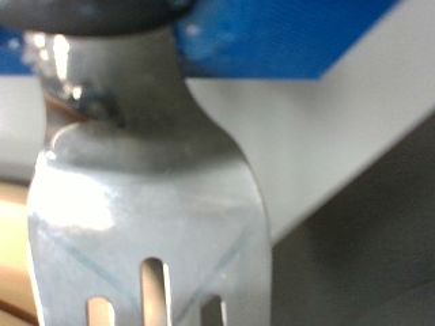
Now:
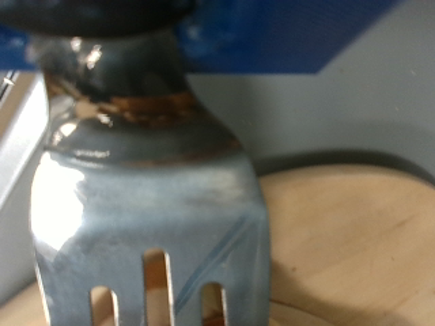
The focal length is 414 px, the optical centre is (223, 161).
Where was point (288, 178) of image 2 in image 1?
out of view
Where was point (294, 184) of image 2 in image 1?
out of view
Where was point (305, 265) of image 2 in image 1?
out of view
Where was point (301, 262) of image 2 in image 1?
out of view
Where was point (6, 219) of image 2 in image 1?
out of view
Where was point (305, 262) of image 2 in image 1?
out of view
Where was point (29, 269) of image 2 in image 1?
out of view
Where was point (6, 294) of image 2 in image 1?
out of view
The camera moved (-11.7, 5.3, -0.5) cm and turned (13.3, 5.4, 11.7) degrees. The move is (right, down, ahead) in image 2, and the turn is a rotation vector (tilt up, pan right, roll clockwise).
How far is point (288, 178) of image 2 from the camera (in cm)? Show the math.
Same point in image 1: out of view, so can't triangulate
Depth by eye ≈ 11.8 cm
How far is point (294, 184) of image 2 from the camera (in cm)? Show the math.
Same point in image 1: out of view, so can't triangulate
Depth by eye ≈ 11.7 cm
